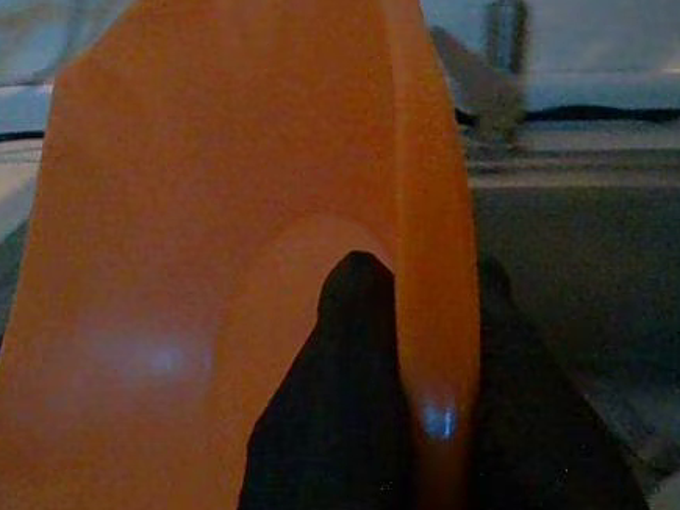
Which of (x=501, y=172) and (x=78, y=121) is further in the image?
(x=501, y=172)

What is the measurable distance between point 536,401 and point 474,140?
1.202 feet

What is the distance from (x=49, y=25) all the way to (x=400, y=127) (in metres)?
0.422

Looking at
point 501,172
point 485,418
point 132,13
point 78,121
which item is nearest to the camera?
point 485,418

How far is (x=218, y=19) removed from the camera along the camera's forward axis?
14.4 centimetres

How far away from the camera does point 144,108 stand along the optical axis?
17.4 centimetres

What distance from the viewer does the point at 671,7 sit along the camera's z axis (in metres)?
0.406

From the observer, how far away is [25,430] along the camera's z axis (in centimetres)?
18.8

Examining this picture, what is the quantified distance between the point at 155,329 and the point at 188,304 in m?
0.013

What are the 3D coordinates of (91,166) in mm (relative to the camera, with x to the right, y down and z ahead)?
(-74, -26, 188)

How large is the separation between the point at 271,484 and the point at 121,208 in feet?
0.479

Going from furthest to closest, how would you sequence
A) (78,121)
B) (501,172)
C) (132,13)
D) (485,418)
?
(501,172), (78,121), (132,13), (485,418)

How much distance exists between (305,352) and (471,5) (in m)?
0.388

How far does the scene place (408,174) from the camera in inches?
2.72

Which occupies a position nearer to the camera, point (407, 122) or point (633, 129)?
point (407, 122)

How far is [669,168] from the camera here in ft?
1.223

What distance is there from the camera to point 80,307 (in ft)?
0.628

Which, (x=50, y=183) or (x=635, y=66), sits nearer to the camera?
(x=50, y=183)

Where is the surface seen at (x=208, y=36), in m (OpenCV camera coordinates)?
(-0.031, -0.052, 0.149)

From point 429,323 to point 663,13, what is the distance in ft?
1.440

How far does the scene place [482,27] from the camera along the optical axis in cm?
41.0

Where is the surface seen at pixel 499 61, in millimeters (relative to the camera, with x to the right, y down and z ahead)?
(99, -120, 379)

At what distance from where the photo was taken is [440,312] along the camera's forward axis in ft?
0.212
